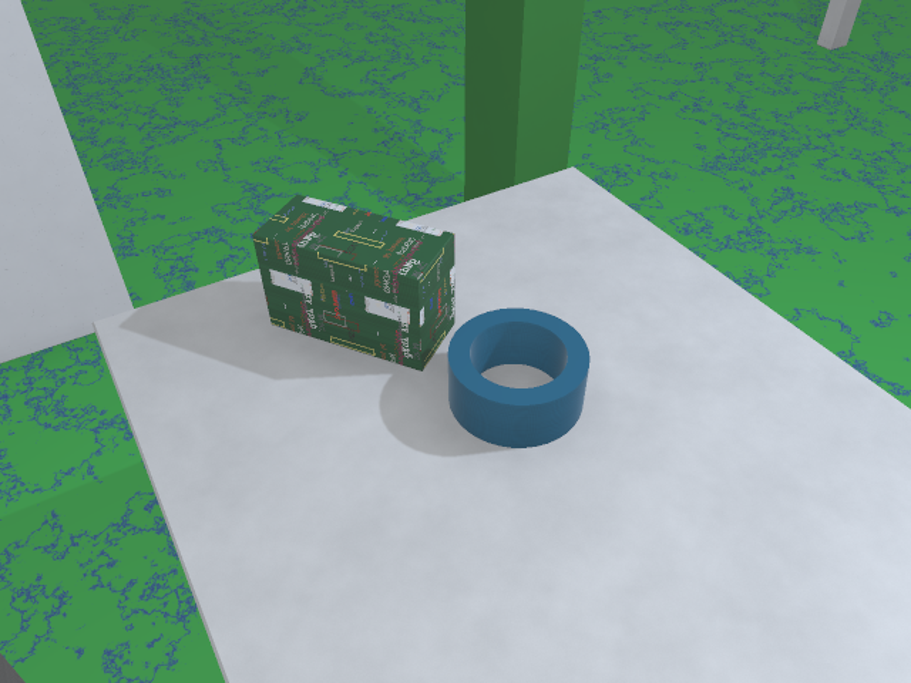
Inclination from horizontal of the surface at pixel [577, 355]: 0°
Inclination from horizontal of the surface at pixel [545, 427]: 90°
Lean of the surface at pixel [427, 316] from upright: 0°
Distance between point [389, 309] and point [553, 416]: 0.16 m
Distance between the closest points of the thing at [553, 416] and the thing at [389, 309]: 0.03 m
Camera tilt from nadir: 48°
